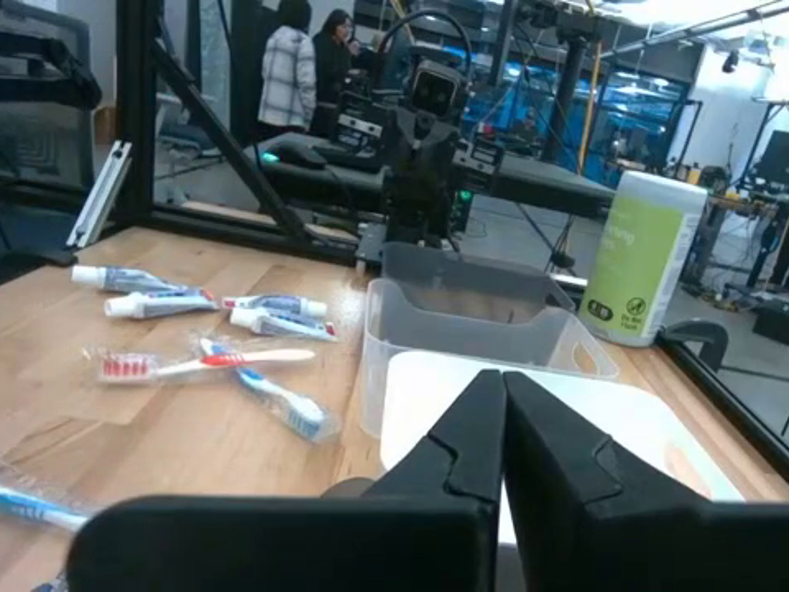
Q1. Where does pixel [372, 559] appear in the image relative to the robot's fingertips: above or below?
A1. below

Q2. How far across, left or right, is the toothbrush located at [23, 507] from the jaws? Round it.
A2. left by 0.22 meters

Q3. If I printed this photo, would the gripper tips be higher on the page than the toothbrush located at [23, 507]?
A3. yes

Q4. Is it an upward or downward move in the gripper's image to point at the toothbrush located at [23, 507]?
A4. down

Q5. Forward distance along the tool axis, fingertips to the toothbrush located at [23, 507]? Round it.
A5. 0.11 meters

